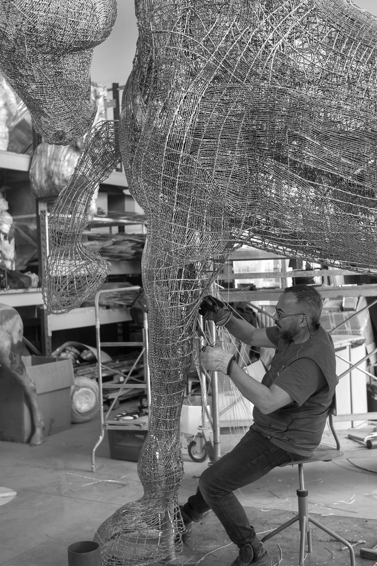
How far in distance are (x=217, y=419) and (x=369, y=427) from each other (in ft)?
4.45

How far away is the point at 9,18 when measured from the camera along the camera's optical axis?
5.65ft

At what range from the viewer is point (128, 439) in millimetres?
4283

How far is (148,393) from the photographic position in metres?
4.22

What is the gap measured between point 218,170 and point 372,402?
12.2 feet

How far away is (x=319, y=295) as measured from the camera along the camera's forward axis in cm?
248

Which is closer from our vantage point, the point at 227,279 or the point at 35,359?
the point at 227,279

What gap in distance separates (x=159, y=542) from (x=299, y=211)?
1.36 meters

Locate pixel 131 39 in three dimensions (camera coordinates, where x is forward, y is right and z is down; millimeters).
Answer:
(7196, -660, -2796)

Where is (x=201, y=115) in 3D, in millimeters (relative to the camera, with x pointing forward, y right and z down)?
(1848, 40, -495)

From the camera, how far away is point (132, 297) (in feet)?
21.9

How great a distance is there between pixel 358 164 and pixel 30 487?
2.87 metres

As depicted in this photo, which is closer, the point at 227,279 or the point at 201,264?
the point at 201,264

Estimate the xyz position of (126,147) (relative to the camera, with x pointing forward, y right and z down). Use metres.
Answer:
(2.02, -0.20, -0.44)

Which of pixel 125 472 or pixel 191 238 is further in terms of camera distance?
pixel 125 472

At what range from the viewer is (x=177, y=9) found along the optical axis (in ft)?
6.15

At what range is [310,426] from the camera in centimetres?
234

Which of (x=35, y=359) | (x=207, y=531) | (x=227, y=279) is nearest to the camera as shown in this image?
(x=207, y=531)

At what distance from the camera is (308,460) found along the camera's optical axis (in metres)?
2.50

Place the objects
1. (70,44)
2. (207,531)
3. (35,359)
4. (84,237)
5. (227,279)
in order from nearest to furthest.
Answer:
(70,44), (207,531), (227,279), (35,359), (84,237)

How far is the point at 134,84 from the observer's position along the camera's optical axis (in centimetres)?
199

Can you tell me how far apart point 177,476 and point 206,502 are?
21 cm

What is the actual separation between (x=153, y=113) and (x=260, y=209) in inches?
17.3
